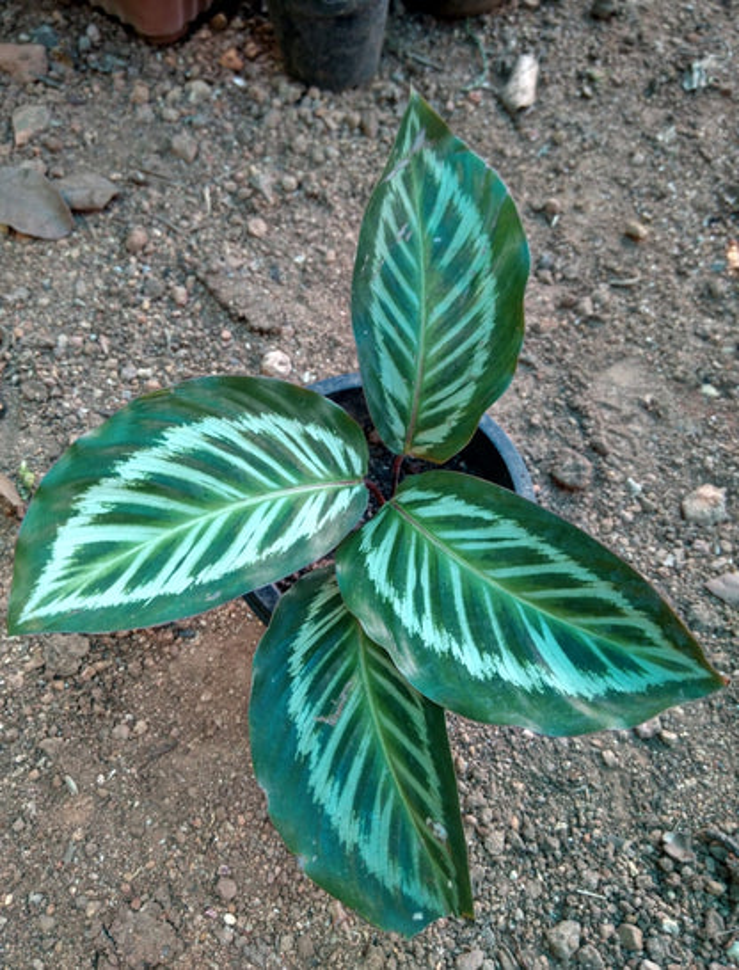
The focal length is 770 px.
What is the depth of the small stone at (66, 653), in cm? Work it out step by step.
Edge pixels: (42, 650), (89, 650)
Physical size ≈ 2.5 cm
Size in the image = 89 - 42 = 47 px
Distance from the camera = focal length × physical size / size in the image = 770 × 2.5 / 47 = 41.0 cm
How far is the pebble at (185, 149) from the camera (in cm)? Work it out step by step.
Edge pixels: (171, 138), (197, 155)
Physical size ≈ 2.3 cm
Size in the image = √((197 - 171)² + (155 - 138)²) = 31 px
Distance from the camera = focal length × physical size / size in the image = 770 × 2.3 / 31 = 57.1 cm
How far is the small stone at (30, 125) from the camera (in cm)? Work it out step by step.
Edge pixels: (24, 105), (24, 145)
Physical size ≈ 3.0 cm
Size in the image = 145 - 105 = 40 px
Distance from the camera = focal length × physical size / size in the image = 770 × 3.0 / 40 = 57.8 cm
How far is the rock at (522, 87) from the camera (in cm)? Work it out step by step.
Edge pixels: (537, 58), (510, 112)
Physical size ≈ 4.9 cm
Size in the image = √((537 - 510)² + (112 - 58)²) = 60 px
Distance from the camera = focal length × physical size / size in the image = 770 × 4.9 / 60 = 62.9 cm
